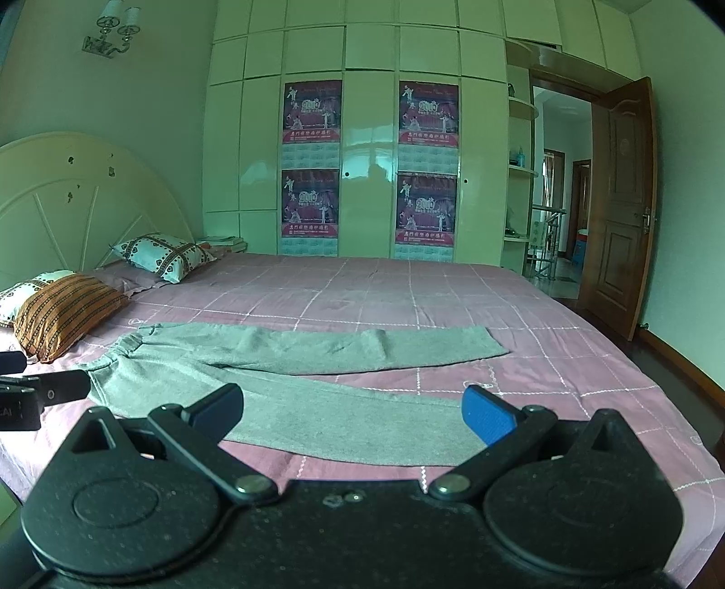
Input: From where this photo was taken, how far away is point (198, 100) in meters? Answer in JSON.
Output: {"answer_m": 1.83}
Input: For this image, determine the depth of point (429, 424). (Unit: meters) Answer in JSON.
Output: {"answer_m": 0.50}
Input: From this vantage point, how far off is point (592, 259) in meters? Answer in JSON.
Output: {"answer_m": 2.53}
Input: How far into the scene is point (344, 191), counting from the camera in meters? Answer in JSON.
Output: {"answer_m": 2.11}
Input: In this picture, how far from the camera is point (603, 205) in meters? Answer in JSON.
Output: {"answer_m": 2.30}
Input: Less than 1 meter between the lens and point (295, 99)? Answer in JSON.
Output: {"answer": false}
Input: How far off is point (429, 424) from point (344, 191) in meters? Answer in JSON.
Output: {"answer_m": 1.88}
